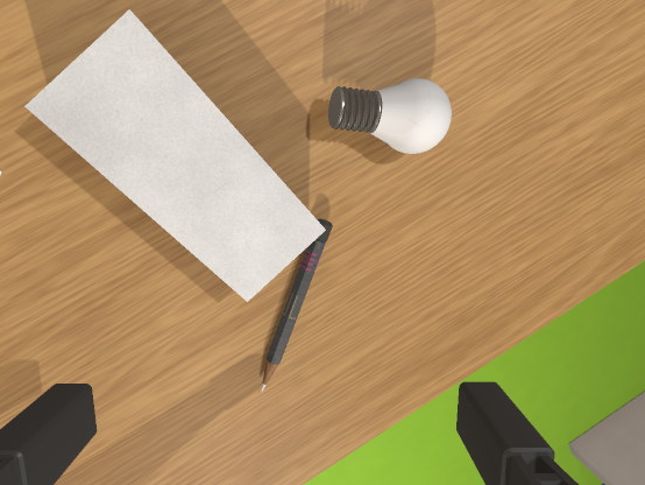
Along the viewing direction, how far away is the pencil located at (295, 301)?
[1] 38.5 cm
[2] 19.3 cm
2
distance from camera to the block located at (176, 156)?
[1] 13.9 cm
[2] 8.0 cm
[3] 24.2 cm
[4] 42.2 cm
1
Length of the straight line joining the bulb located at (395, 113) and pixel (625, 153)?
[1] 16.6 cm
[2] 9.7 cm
1
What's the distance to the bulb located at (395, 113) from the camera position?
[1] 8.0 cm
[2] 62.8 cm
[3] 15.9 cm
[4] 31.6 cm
3
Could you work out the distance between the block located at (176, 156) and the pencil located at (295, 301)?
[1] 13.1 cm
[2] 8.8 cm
2
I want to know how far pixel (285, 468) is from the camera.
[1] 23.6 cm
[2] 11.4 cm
1
